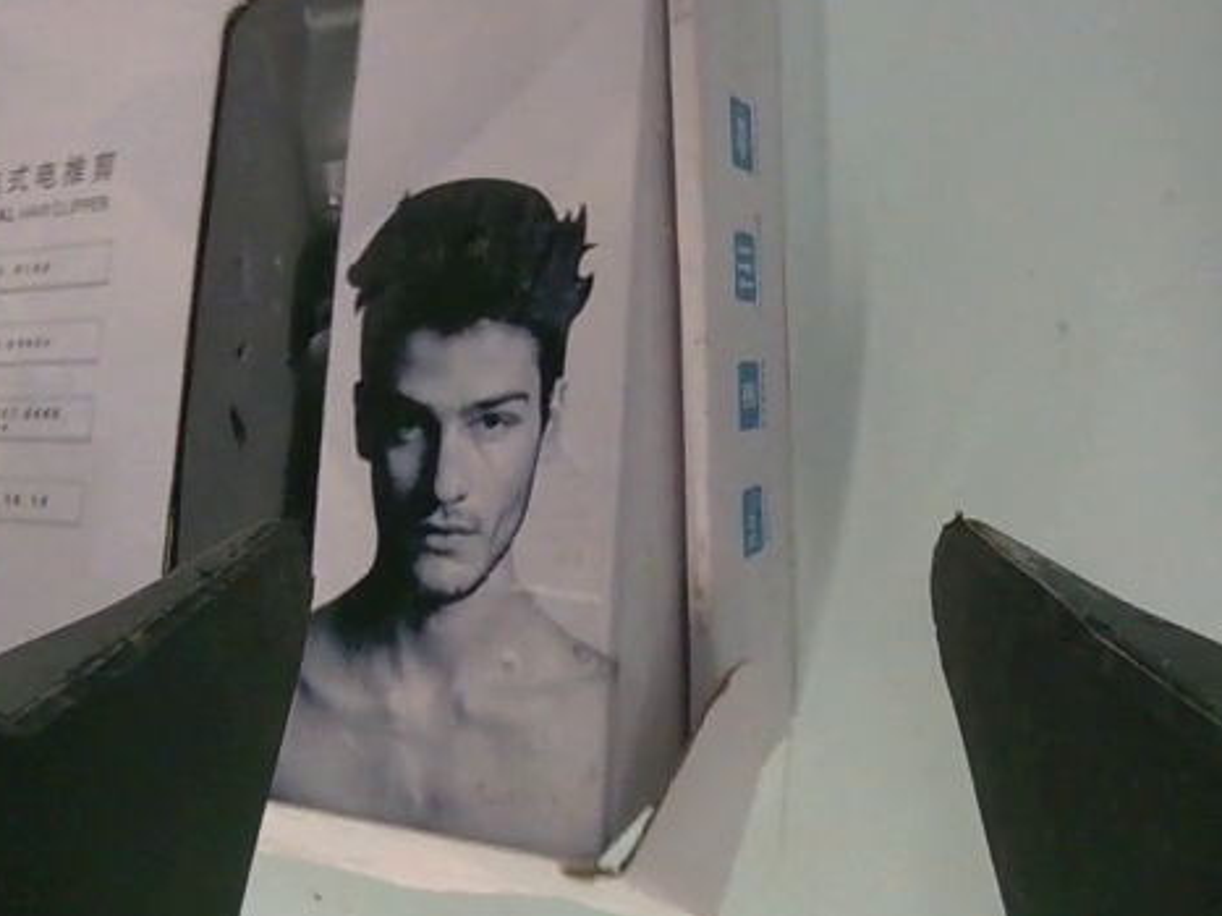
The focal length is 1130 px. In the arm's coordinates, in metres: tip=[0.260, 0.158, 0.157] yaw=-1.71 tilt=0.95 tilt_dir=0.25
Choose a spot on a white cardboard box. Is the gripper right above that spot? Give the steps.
White cardboard box: at (503, 30)
Going straight down, the gripper lands at: (895, 472)
Offset right in the picture ≈ -0.065 m
Offset up in the picture ≈ 0.097 m
Picture right, in the arm's axes = (cos(yaw), sin(yaw)) = (cos(-1.71), sin(-1.71)) = (-0.139, -0.990)
Picture up, in the arm's axes = (-sin(yaw), cos(yaw)) = (0.990, -0.139)
Move = offset right · picture right + offset up · picture up = -0.065 · (-0.139, -0.990) + 0.097 · (0.990, -0.139) = (0.105, 0.051) m
Target = tip + move = (0.260, 0.158) + (0.105, 0.051) = (0.365, 0.209) m
Distance to move = √(0.105² + 0.051²) = 0.117 m
Lined up (within 0.02 m)? 0.117 ≥ 0.02, so no
